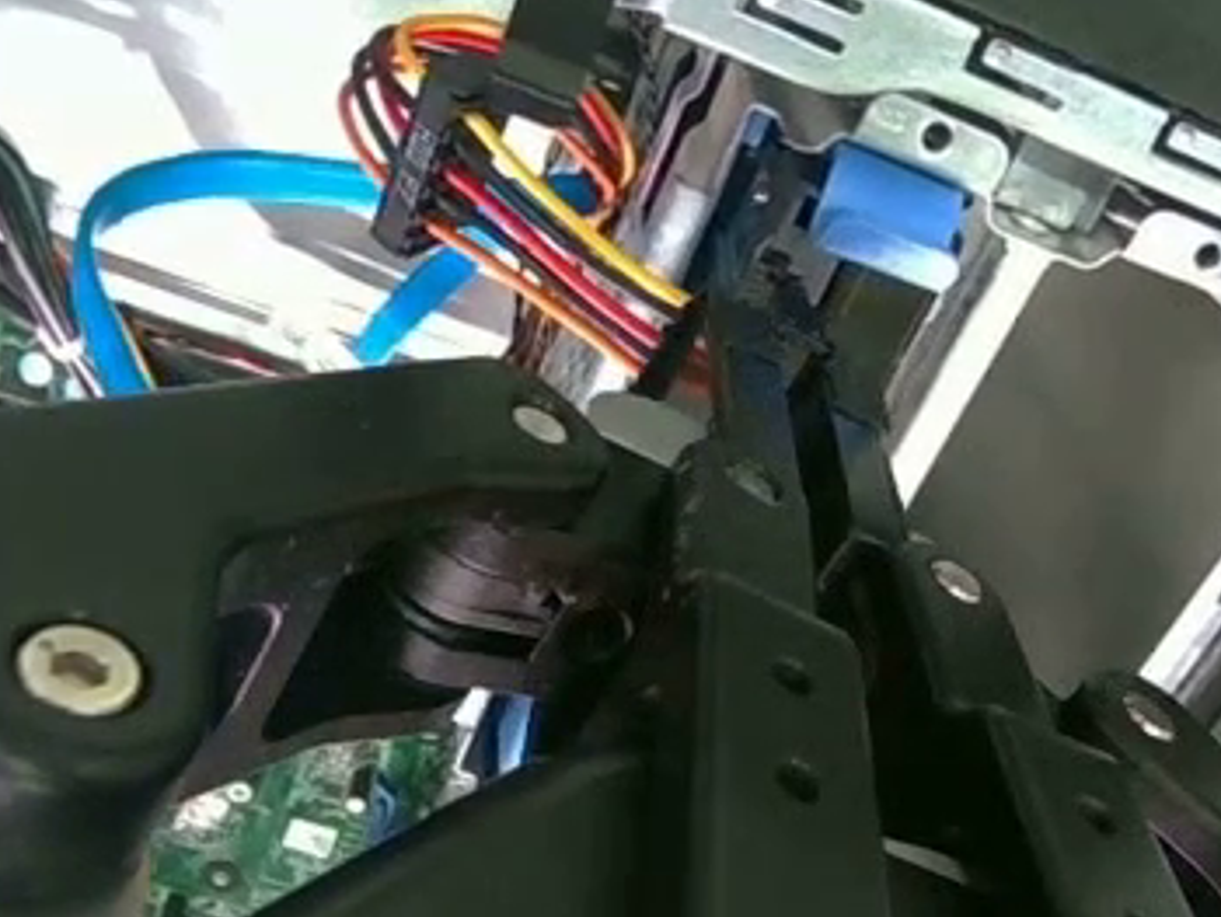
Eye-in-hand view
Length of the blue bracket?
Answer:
1.8 cm
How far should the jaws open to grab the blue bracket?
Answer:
1.2 cm
